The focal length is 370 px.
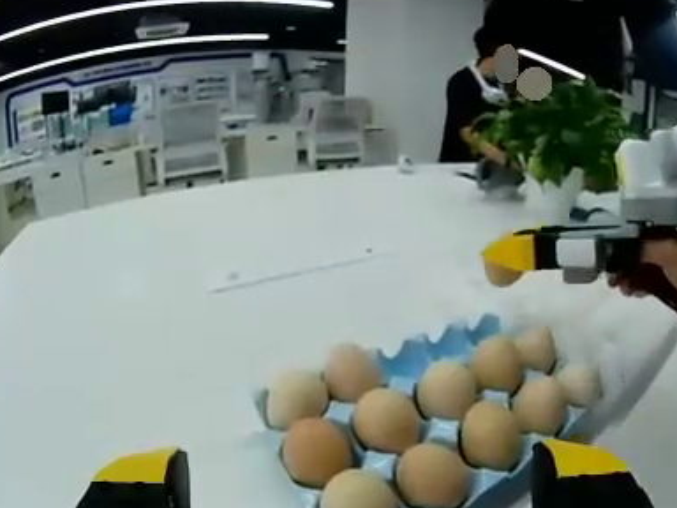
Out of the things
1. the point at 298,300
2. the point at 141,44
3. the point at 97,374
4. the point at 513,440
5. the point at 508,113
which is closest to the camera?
the point at 513,440

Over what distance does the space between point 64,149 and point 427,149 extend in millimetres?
4772

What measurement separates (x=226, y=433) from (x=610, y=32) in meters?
5.491

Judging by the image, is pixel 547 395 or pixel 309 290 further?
pixel 309 290

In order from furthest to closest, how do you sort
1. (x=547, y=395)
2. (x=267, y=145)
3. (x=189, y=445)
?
(x=267, y=145)
(x=189, y=445)
(x=547, y=395)

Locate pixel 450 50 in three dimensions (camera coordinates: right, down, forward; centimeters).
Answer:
(99.4, -187.6, 295.4)

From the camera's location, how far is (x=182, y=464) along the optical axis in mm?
94

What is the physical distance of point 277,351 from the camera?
1.111 ft

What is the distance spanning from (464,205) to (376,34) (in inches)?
119.30

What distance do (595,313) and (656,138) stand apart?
0.273 m

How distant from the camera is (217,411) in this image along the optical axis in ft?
0.869

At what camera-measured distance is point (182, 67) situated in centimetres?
594.0

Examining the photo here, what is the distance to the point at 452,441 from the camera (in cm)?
19.6

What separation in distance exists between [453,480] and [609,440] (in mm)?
163

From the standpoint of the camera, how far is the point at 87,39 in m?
4.291

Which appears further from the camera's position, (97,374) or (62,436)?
(97,374)

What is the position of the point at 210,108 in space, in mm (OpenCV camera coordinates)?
(-851, -970, 2259)

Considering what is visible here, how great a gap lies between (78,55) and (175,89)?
209.6cm

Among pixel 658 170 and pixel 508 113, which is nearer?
pixel 658 170

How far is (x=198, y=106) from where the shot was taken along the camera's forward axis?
2205 millimetres

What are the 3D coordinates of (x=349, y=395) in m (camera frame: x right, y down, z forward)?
(0.007, 0.093, 0.235)

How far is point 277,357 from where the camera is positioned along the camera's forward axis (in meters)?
0.331

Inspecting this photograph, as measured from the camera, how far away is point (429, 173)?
114.4cm
